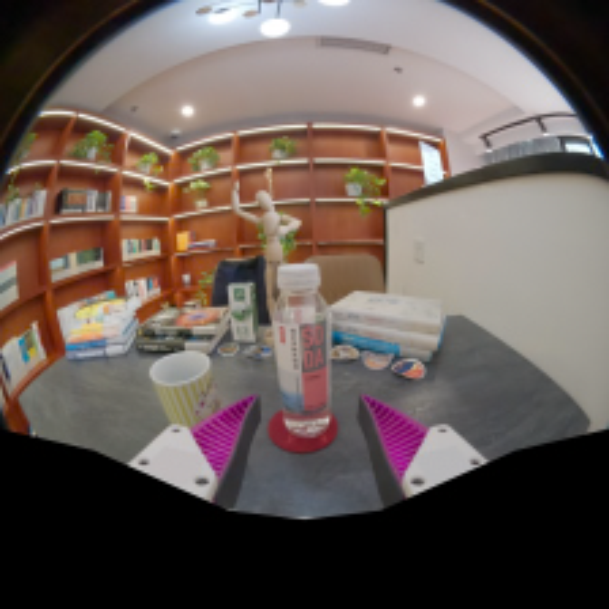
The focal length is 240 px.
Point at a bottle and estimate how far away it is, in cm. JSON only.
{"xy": [300, 319], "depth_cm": 19.7}
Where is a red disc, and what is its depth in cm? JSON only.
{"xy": [278, 430], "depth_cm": 25.8}
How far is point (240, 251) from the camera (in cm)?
248.5
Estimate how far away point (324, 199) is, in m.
2.249
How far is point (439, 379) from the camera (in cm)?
33.4
